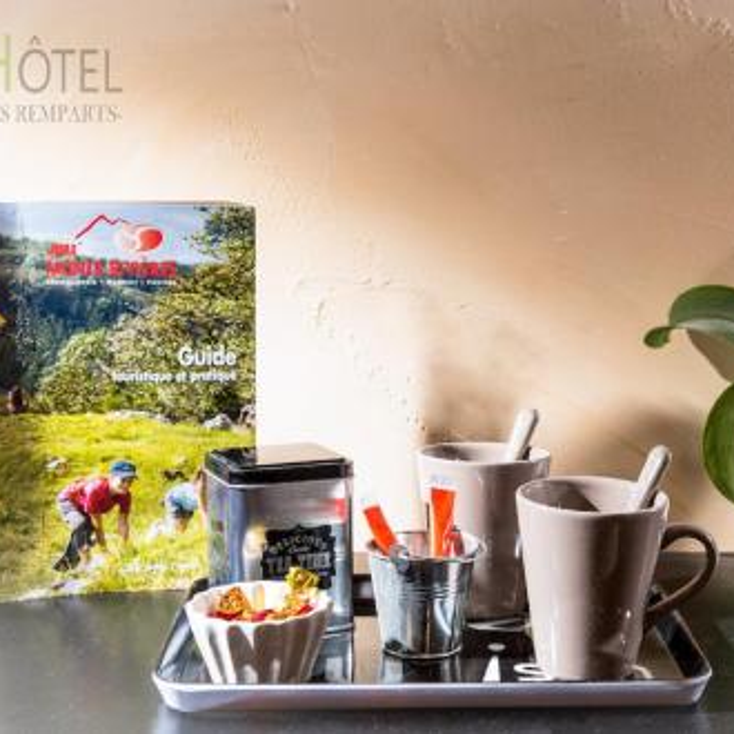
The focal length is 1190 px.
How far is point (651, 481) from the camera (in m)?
0.81
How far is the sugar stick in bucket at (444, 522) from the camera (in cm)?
88.7
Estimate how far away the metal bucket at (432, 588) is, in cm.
84.5
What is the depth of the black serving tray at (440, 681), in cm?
79.3
